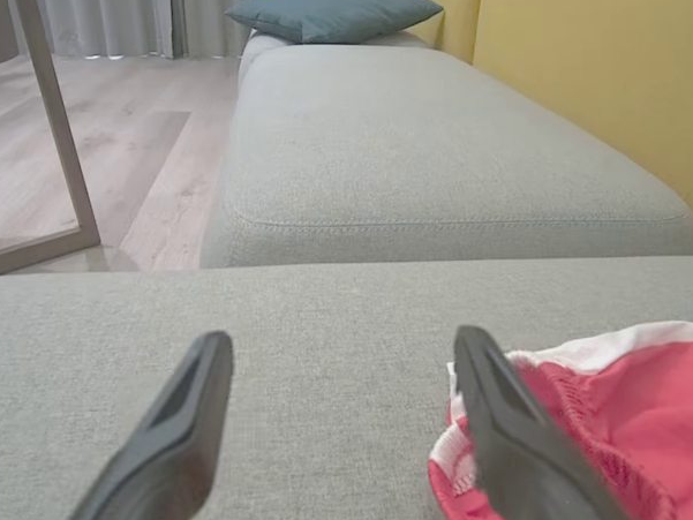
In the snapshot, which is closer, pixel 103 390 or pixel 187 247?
pixel 103 390

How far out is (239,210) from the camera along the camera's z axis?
60.0 centimetres

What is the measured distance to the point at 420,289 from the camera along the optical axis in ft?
1.240

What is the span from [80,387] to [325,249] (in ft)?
1.045

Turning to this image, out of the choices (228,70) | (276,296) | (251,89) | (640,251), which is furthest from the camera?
(228,70)

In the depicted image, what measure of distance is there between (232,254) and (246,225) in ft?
0.108

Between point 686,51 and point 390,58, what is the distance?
69.6cm

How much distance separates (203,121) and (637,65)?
1.661 meters

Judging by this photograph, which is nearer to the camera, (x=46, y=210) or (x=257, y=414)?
(x=257, y=414)

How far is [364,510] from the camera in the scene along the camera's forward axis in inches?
8.42

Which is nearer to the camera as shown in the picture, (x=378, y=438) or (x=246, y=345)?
(x=378, y=438)

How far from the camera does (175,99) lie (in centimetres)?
248.9

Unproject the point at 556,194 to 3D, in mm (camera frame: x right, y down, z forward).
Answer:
(228, -71, 620)

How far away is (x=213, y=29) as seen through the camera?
136.11 inches

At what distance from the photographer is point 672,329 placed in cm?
25.7

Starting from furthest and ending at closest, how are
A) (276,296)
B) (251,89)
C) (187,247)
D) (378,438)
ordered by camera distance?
(187,247) > (251,89) > (276,296) > (378,438)

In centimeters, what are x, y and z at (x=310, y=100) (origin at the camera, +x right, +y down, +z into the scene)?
(-5.6, -24.9, 90.1)

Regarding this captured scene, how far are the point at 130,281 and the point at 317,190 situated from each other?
0.258m

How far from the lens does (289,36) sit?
159.2 centimetres

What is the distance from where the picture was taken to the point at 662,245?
2.020 feet

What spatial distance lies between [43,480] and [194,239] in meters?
1.077

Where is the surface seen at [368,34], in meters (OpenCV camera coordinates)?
(0.061, -0.636, 1.631)

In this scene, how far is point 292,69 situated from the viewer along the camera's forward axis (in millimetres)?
1158
